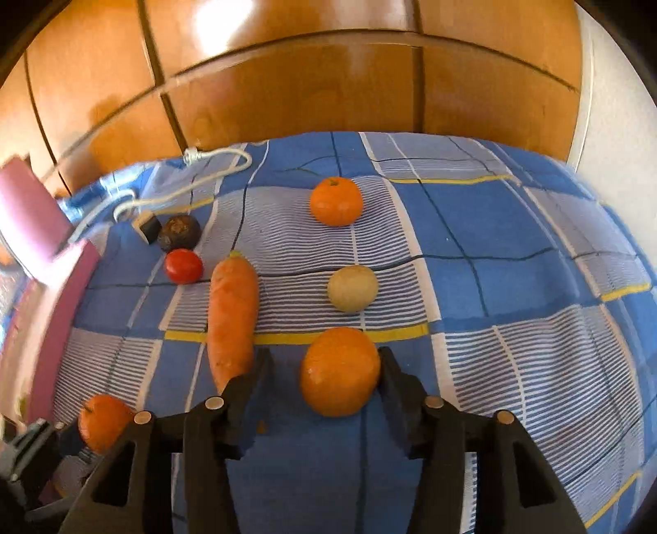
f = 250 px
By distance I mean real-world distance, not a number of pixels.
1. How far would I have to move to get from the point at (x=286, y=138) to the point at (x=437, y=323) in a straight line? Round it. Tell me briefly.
Just about 32 centimeters.
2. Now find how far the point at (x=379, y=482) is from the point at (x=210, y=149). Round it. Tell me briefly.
~46 centimeters
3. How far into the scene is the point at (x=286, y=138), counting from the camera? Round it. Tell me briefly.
About 31 centimeters from the camera.
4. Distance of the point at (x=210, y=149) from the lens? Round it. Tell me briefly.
Close to 35 centimeters.
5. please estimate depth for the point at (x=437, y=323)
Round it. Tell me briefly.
Roughly 13 centimeters.
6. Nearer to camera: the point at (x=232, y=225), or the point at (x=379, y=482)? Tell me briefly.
The point at (x=379, y=482) is in front.
